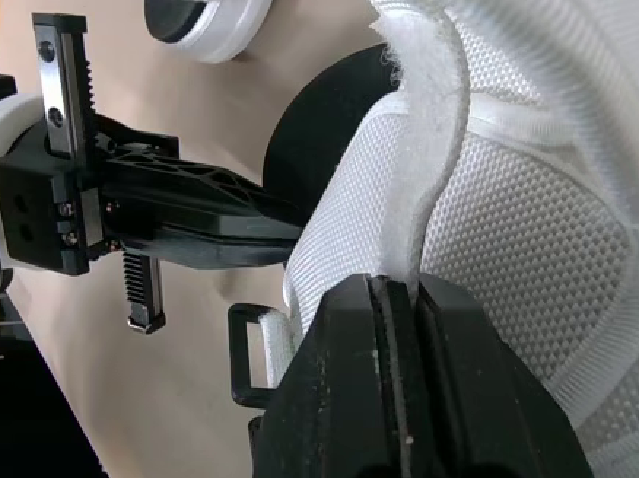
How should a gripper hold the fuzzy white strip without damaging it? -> Pinch it gently and pull slowly.
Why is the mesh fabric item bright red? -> It isn't red; the mesh fabric item is white.
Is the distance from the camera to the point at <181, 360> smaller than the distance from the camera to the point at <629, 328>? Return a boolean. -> False
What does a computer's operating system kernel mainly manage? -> Hardware resources and running processes
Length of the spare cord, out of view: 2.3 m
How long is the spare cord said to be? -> 2.3 m
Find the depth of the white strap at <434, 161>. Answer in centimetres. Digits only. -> 8.0
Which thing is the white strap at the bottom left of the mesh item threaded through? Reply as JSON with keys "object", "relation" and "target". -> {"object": "white strap", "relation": "threaded through", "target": "black rectangular buckle"}
